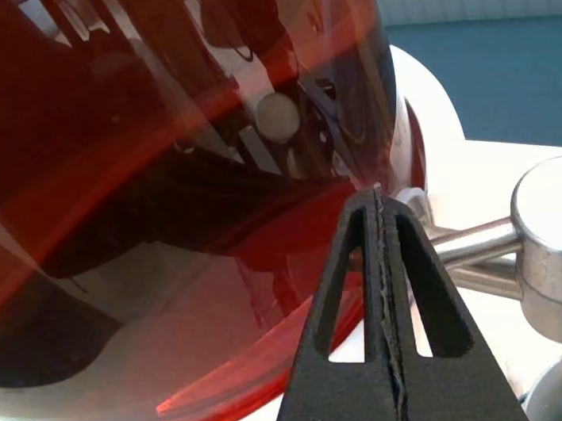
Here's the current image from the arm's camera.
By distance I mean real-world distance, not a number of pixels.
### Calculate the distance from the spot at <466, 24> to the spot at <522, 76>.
222 mm

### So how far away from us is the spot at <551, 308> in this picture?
118 mm

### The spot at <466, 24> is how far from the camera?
1108 mm

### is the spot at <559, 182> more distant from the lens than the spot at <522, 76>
no

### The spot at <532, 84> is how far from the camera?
932 mm

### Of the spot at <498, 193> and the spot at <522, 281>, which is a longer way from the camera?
the spot at <498, 193>

